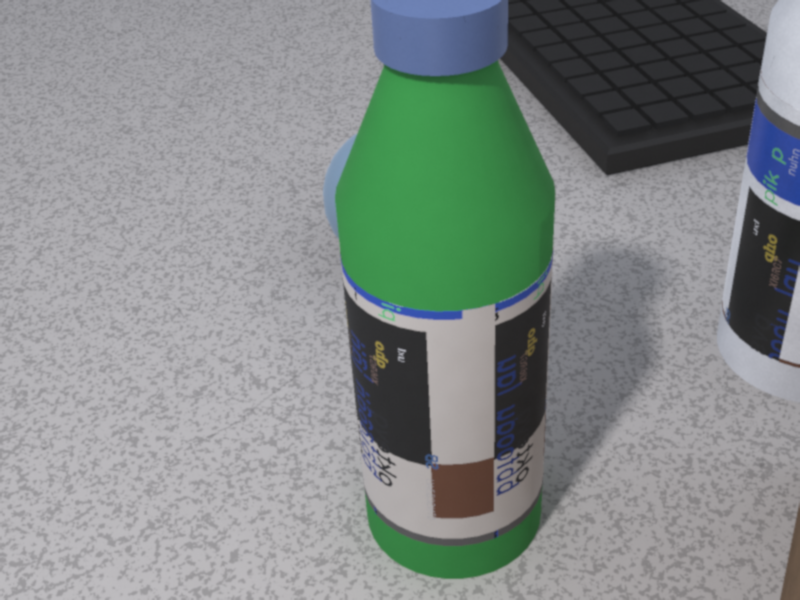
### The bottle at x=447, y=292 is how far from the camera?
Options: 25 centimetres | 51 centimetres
25 centimetres

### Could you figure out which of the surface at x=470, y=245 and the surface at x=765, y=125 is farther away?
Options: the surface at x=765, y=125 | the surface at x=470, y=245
the surface at x=765, y=125

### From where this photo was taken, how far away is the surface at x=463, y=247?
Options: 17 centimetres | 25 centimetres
25 centimetres

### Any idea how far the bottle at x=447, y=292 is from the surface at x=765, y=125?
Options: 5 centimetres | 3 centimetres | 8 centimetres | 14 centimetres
14 centimetres

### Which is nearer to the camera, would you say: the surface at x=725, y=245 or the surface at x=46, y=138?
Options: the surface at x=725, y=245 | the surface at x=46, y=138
the surface at x=725, y=245

